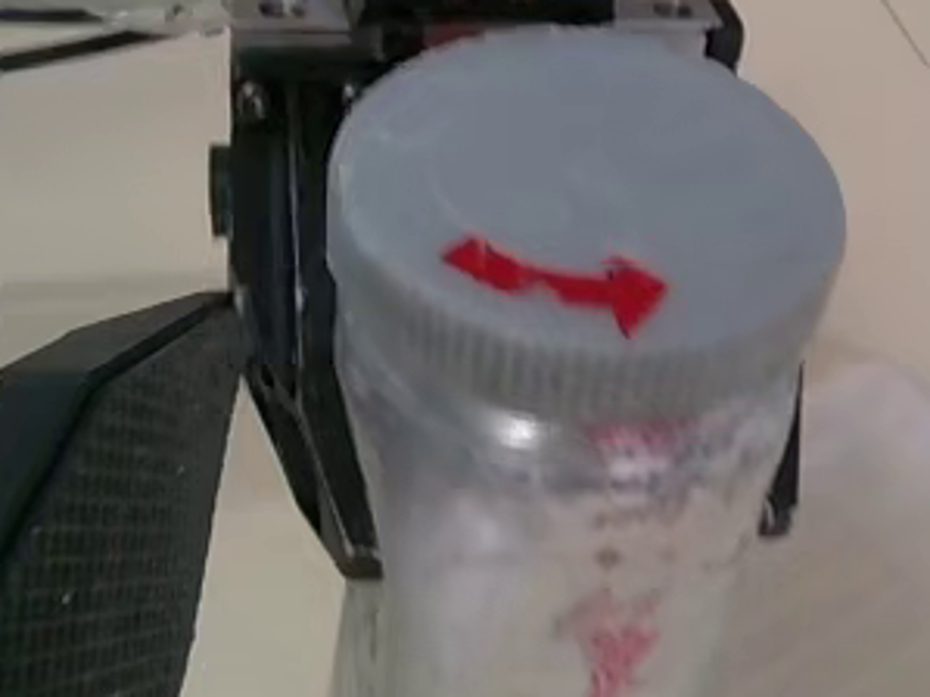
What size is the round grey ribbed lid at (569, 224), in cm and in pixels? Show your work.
Physical size ≈ 4.4 cm
Edges: (331, 224), (844, 224)
Size in the image = 844 - 331 = 513 px
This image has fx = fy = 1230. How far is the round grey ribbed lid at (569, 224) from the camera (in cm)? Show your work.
Distance from the camera = focal length × physical size / size in the image = 1230 × 4.4 / 513 = 10.5 cm
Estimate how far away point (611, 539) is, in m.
0.108
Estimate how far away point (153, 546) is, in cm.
8.1
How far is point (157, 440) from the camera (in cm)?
8.3
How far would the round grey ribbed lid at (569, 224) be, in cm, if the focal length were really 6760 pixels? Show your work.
Distance from the camera = focal length × physical size / size in the image = 6760 × 4.4 / 513 = 58.0 cm
